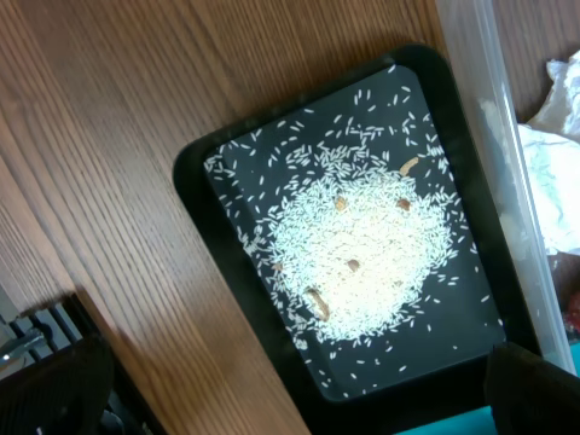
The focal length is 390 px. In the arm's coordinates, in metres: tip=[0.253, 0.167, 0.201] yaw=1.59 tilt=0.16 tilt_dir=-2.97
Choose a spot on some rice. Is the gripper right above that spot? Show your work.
Rice: pixel (360, 247)
Where the gripper would land: (307, 183)
Gap right in the image ≈ 0.042 m
Gap up in the image ≈ -0.050 m
Image right, in the arm's axes = (cos(yaw), sin(yaw)) = (cos(1.59), sin(1.59)) = (-0.019, 1.000)
Image up, in the arm's axes = (-sin(yaw), cos(yaw)) = (-1.000, -0.019)
Move = gap right × image right + gap up × image up = 0.042 × (-0.019, 1.000) + (-0.050) × (-1.000, -0.019) = (0.049, 0.043) m
New position = tip + move = (0.253, 0.167) + (0.049, 0.043) = (0.302, 0.210) m
Distance to move = √(0.049² + 0.043²) = 0.065 m
Lined up (within 0.02 m)? 0.065 ≥ 0.02, so no
